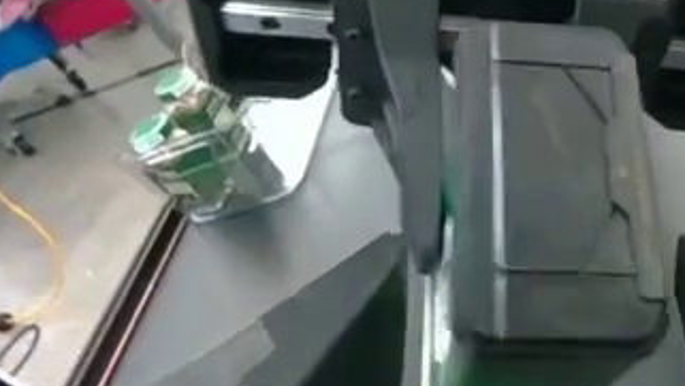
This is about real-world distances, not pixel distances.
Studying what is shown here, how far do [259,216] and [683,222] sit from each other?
16.66 inches

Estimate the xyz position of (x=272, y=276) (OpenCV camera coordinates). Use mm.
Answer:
(-59, 73, 648)

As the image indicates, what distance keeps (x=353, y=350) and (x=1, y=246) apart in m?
3.51

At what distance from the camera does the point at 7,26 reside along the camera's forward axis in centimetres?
342.4

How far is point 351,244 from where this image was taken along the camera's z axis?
2.028ft

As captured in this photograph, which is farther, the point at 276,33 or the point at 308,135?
the point at 308,135

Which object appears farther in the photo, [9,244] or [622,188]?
[9,244]

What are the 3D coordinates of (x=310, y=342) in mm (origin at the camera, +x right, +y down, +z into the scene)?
(-3, 15, 72)

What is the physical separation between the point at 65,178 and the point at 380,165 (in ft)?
10.02

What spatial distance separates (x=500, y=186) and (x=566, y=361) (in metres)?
0.03

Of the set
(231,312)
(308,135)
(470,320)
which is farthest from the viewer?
(308,135)

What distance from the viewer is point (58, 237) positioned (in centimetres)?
305.0

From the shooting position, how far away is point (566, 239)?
0.325 feet

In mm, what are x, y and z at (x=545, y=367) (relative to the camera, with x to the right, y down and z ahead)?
(29, 25, 96)

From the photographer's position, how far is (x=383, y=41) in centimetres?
18.2

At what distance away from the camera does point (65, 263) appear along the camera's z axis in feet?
9.40

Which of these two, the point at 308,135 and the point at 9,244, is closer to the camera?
the point at 308,135

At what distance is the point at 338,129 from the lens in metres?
0.76

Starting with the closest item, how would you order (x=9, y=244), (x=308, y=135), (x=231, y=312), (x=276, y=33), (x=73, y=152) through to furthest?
1. (x=276, y=33)
2. (x=231, y=312)
3. (x=308, y=135)
4. (x=9, y=244)
5. (x=73, y=152)

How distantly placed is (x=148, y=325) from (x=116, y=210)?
2.35 m

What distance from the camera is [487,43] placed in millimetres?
116

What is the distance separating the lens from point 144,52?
3945 mm

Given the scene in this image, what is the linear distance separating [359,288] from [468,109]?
0.134 feet
